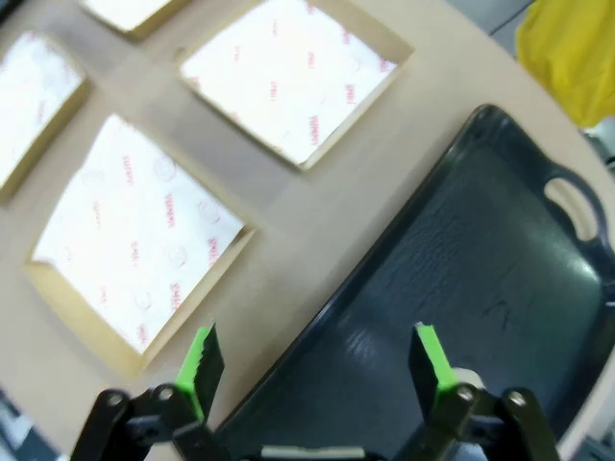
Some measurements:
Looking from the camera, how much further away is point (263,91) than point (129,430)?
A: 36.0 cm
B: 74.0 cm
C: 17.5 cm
C
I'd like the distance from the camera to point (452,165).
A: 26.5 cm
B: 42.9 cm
A
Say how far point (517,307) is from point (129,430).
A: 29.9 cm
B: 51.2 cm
A
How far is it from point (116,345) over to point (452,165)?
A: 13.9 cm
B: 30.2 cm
B
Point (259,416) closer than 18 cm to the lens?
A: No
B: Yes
A
